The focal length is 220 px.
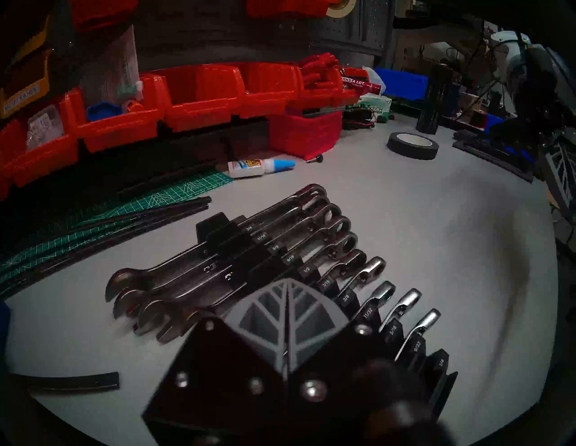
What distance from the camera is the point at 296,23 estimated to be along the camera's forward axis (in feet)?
1.47

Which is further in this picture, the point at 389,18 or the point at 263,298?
the point at 389,18

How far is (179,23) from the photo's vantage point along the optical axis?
0.31 m

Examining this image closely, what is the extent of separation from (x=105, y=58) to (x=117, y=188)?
0.19m

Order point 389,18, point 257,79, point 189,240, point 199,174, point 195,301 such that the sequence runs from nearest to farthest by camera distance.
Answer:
point 195,301 < point 189,240 < point 199,174 < point 257,79 < point 389,18

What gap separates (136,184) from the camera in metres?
0.29

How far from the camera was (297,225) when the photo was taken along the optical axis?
220mm

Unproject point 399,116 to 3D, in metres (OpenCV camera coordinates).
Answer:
(0.431, -0.412, 0.783)

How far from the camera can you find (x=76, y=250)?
0.20 m

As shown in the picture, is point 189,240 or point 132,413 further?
point 189,240

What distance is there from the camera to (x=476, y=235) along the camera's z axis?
0.25 meters

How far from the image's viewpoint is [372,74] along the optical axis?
62.9cm

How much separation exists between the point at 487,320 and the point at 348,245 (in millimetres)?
143

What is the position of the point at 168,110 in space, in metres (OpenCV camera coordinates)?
(-0.138, -0.132, 0.235)

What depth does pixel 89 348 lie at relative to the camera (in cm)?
13.2

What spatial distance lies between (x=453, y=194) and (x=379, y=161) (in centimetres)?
14.7

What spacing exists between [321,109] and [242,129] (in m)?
0.22

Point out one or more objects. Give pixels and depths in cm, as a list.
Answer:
- case (436, 367): 11.5 cm
